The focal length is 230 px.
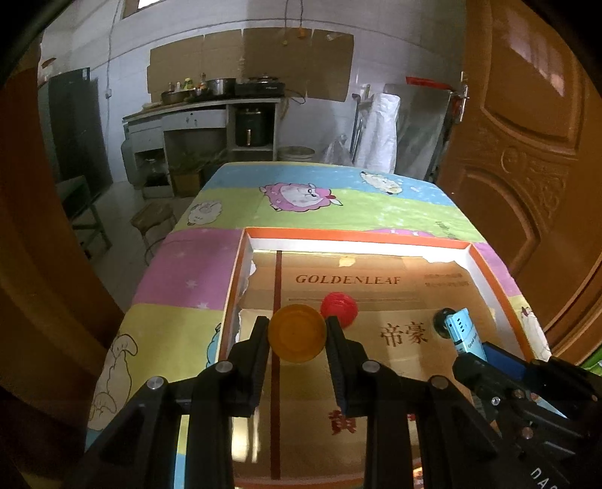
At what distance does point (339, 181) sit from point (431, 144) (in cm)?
100.6

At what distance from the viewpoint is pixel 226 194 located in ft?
1.19

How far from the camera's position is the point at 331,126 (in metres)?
1.69

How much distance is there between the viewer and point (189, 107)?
112.7cm

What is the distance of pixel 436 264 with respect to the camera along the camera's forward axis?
262 mm

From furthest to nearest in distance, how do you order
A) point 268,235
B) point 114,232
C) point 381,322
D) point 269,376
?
point 114,232 → point 268,235 → point 381,322 → point 269,376

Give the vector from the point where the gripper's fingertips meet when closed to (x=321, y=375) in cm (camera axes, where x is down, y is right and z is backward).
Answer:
(4.9, 1.7, -2.7)

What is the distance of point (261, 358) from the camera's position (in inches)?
3.45

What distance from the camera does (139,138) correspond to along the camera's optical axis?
4.101ft

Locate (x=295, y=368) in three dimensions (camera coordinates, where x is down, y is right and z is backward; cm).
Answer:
(7.9, -0.2, -15.9)

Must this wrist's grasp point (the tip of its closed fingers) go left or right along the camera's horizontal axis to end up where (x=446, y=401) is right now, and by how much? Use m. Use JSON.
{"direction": "right", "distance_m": 0.049}

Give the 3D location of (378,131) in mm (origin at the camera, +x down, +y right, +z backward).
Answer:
(-752, 457, -1111)

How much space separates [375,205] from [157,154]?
71.31 inches

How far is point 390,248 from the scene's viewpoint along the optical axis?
0.848 feet

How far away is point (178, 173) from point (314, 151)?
42.93 inches

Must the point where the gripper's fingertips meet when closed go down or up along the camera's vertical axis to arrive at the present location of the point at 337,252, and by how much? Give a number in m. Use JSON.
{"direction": "up", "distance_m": 0.047}

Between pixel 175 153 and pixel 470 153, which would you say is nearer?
pixel 470 153

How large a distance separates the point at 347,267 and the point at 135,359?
0.750 feet

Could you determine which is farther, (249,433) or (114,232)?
(114,232)

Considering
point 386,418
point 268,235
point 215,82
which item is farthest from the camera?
point 215,82

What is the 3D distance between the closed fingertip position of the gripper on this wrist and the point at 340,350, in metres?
0.04

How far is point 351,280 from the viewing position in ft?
0.76

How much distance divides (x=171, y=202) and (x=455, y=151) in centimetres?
187.7

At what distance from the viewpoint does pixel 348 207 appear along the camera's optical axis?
0.35 meters

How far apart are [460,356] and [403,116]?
1887 mm

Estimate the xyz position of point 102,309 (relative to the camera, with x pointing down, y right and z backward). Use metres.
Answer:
(0.043, -0.183, -0.155)
